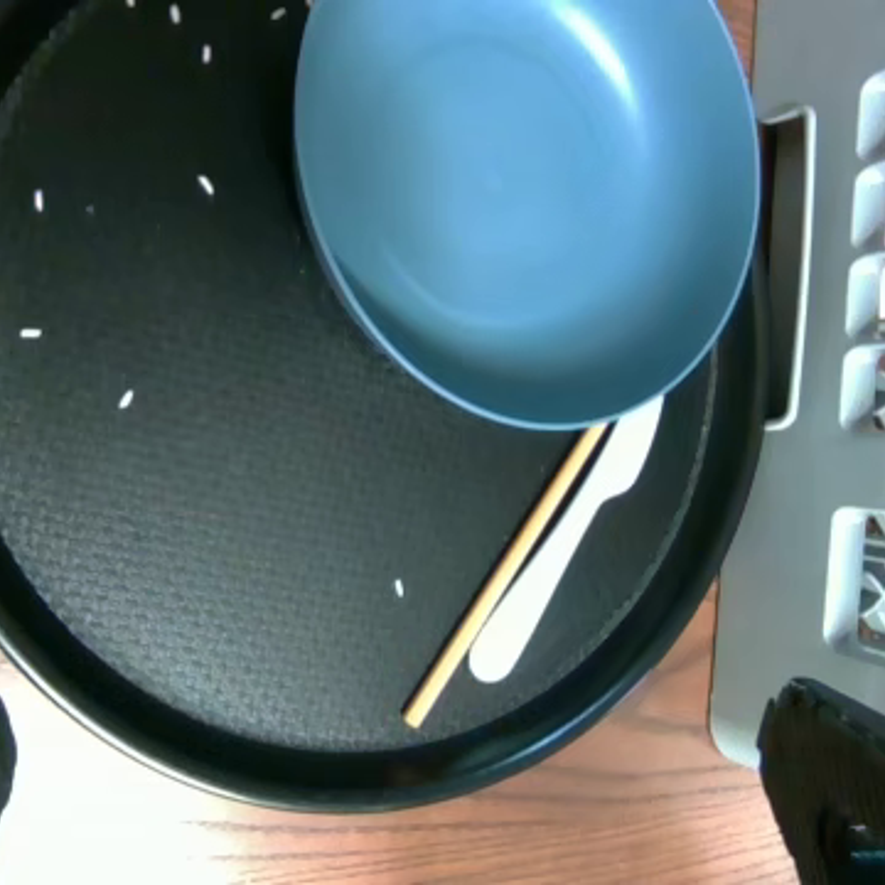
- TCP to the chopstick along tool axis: 19.5 cm
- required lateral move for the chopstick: Right
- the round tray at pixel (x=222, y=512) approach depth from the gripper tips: 17.9 cm
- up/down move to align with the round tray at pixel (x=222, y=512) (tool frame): 7.8 cm down
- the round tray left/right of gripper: Left
